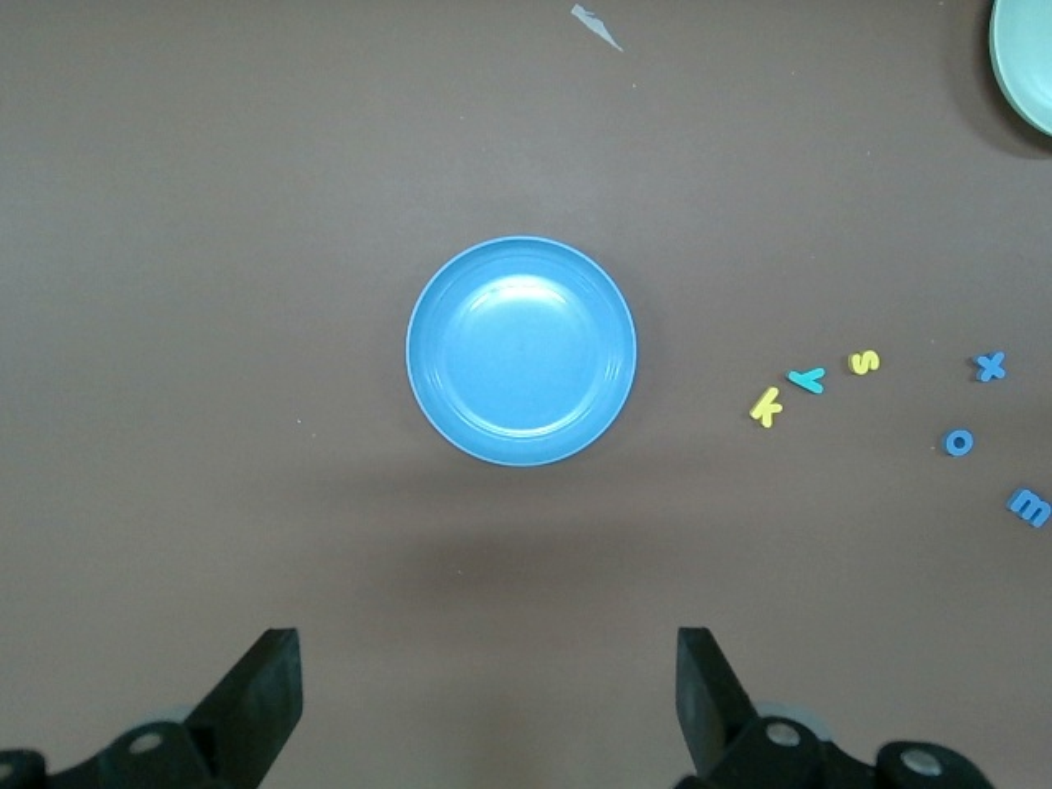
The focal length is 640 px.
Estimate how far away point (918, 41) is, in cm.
54.4
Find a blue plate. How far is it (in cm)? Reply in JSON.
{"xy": [520, 344], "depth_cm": 56.6}
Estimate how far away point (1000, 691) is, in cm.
62.3
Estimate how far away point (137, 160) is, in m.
0.545
